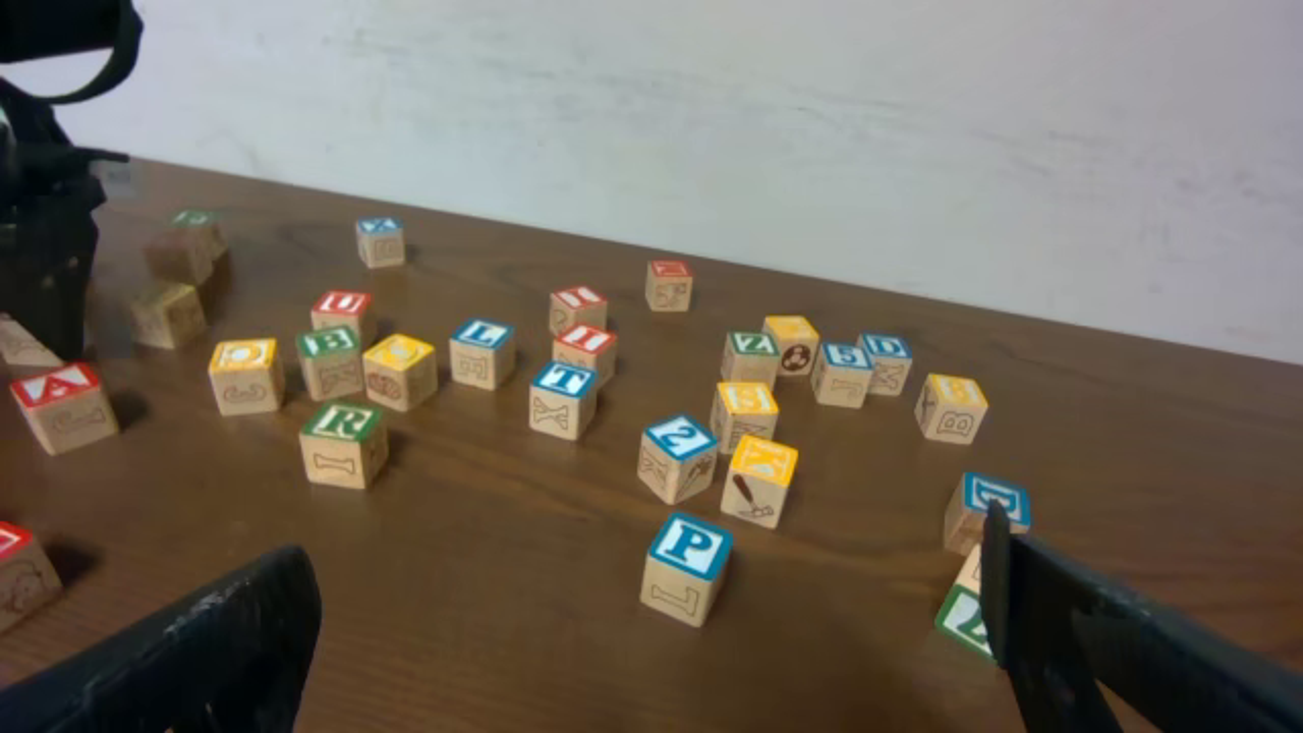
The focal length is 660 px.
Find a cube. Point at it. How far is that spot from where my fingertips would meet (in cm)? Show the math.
Where the fingertips would meet: at (644, 606), depth ≈ 9.5 cm
Cube: at (689, 550), depth ≈ 27.6 cm
Ahead = object depth − fingertip depth = 27.6 − 9.5 = 18.1 cm
Right of the fingertips ≈ 1.8 cm
Down from the fingertips ≈ 4.3 cm
Distance = √(ahead² + right² + down²) = √(18.1² + 1.8² + 4.3²) = 18.7 cm
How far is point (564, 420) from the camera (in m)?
0.370
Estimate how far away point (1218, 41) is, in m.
0.467
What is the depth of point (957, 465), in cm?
39.5
